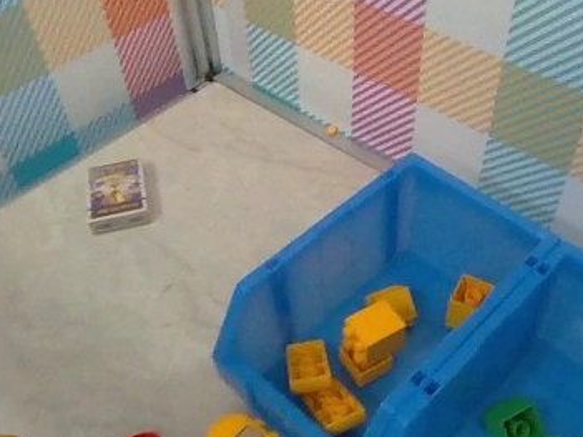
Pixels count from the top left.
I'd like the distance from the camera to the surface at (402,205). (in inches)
23.4 inches
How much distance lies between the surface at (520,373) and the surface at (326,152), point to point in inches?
13.3 inches
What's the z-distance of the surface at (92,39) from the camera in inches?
31.1 inches
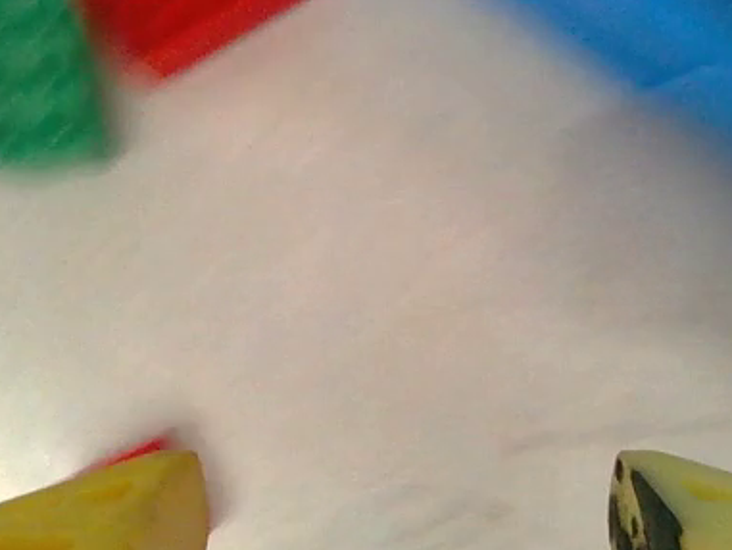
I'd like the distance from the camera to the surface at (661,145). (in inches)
8.5 inches
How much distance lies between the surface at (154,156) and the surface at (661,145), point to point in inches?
6.0 inches
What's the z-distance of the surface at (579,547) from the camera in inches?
8.5 inches
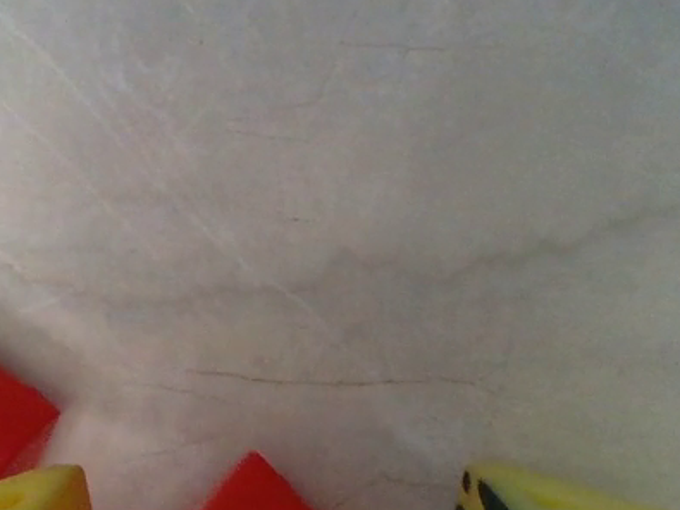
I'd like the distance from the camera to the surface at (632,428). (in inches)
3.5 inches
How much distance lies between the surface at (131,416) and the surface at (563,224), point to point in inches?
2.8 inches
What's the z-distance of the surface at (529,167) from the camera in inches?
3.4 inches
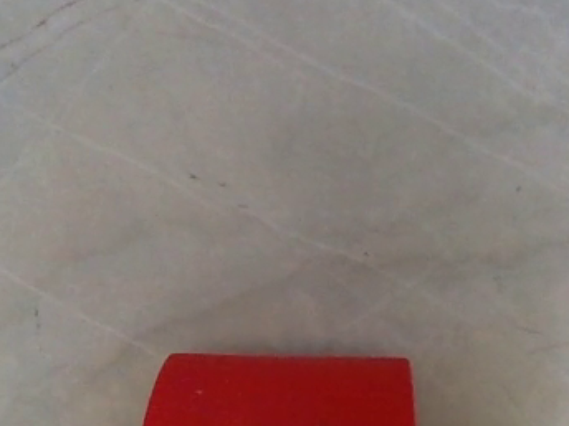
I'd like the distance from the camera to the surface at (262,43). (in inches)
3.3 inches
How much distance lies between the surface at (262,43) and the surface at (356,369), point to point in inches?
1.7 inches
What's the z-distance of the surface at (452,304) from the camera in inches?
3.3 inches
